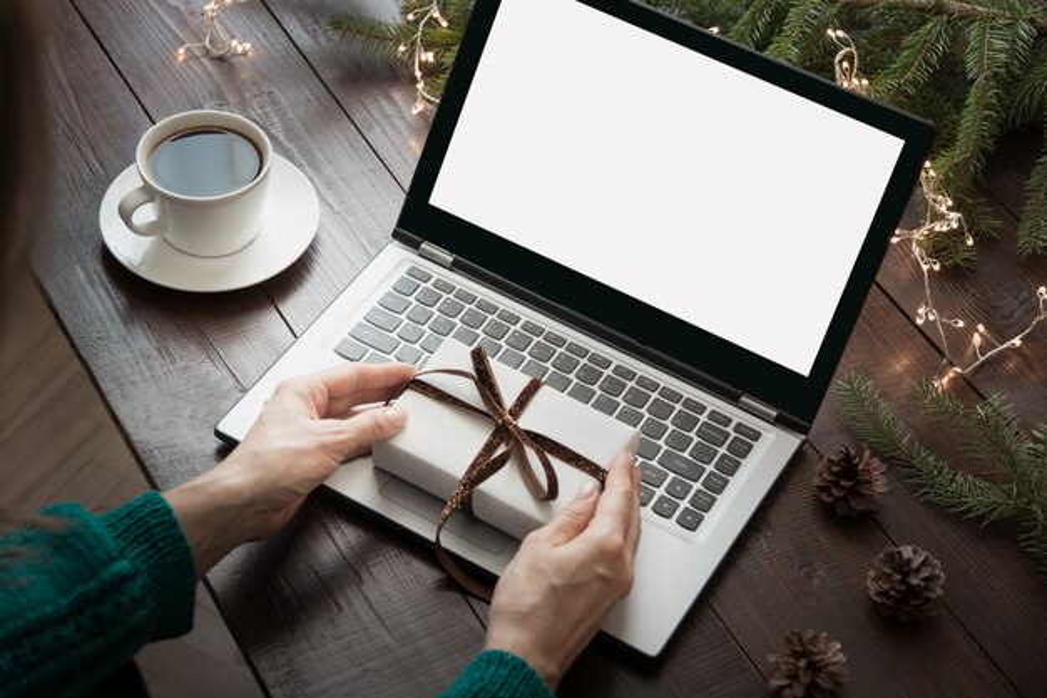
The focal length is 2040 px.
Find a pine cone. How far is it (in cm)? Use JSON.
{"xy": [905, 583], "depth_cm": 129.9}
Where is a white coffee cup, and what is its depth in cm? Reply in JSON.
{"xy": [199, 211], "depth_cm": 138.9}
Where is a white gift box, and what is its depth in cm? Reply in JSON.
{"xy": [467, 432], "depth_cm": 129.9}
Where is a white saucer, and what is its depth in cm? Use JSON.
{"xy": [228, 268], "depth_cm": 142.7}
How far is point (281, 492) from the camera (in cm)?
128.0
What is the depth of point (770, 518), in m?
1.35
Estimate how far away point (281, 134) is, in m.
1.53
